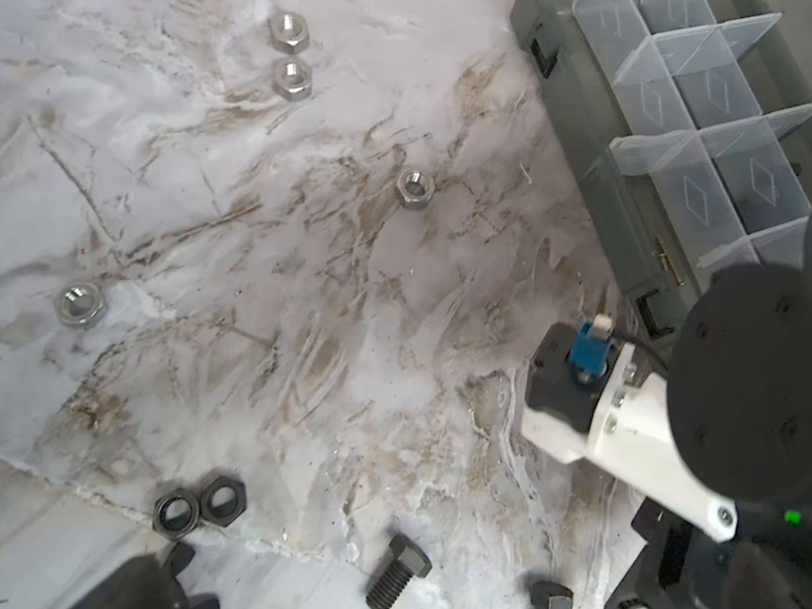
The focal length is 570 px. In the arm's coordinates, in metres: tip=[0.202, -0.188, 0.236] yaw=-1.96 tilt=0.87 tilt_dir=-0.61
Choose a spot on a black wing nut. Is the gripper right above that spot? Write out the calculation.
Black wing nut: at (190, 596)
Where the gripper would land: (340, 536)
Gap right in the image ≈ -0.070 m
Gap up in the image ≈ -0.024 m
Image right, in the arm's axes = (cos(yaw), sin(yaw)) = (cos(-1.96), sin(-1.96)) = (-0.379, -0.925)
Image up, in the arm's axes = (-sin(yaw), cos(yaw)) = (0.925, -0.379)
Move = gap right × image right + gap up × image up = -0.070 × (-0.379, -0.925) + (-0.024) × (0.925, -0.379) = (0.004, 0.074) m
New position = tip + move = (0.202, -0.188) + (0.004, 0.074) = (0.206, -0.114) m
Distance to move = √(0.004² + 0.074²) = 0.074 m
Lined up (within 0.02 m)? 0.074 ≥ 0.02, so no
